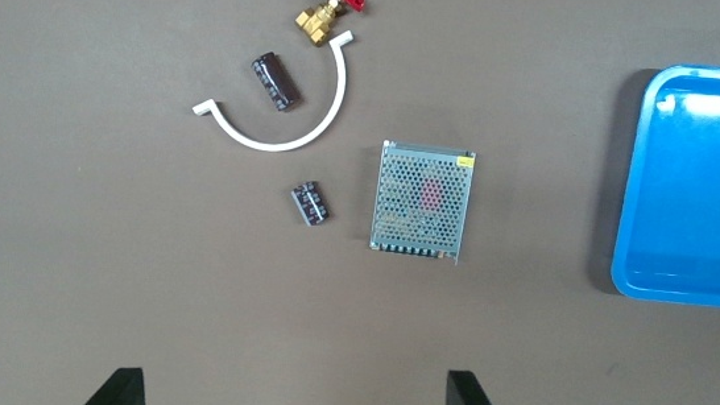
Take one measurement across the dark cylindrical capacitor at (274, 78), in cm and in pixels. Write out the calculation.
Actual size ~ 6.0 cm
Edges: (261, 57), (290, 104)
Size in pixels = sqrt((290 - 261)**2 + (104 - 57)**2) = 55 px
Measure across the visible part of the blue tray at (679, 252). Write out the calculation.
Actual size ~ 26.5 cm
Edges: (678, 66), (678, 302)
Size in pixels = 302 - 66 = 236 px
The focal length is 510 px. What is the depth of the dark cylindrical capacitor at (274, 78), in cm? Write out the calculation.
Distance = focal length * actual size / size in pixels = 510 * 6.0 / 55 = 55.6 cm
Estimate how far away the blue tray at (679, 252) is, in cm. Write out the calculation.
Distance = focal length * actual size / size in pixels = 510 * 26.5 / 236 = 57.3 cm
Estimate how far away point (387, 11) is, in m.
0.574
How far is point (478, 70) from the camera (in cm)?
58.0
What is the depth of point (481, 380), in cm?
64.6
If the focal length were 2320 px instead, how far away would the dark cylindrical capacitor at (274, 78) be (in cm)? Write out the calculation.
Distance = focal length * actual size / size in pixels = 2320 * 6.0 / 55 = 253.1 cm
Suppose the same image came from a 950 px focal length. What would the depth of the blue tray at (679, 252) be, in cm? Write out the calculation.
Distance = focal length * actual size / size in pixels = 950 * 26.5 / 236 = 106.7 cm
